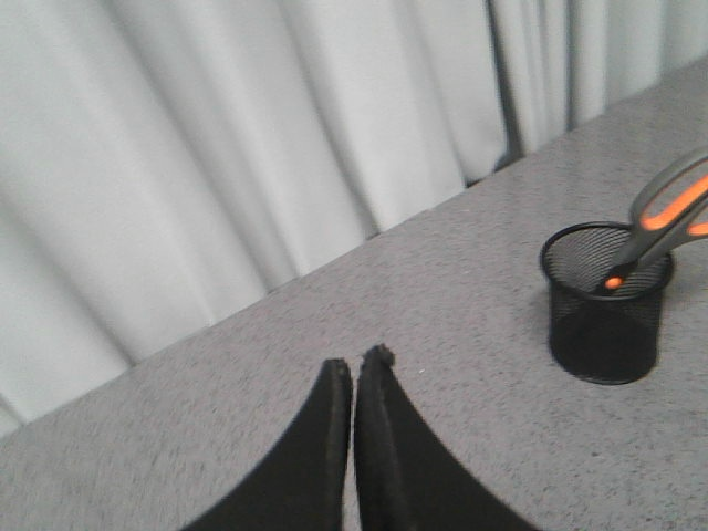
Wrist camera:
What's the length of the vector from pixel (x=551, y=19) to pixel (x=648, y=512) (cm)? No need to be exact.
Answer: 54
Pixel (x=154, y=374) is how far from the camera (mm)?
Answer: 540
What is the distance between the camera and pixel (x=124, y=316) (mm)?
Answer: 541
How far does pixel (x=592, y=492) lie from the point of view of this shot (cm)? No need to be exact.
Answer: 37
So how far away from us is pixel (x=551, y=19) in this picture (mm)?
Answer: 662
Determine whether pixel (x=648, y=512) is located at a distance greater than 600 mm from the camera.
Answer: No
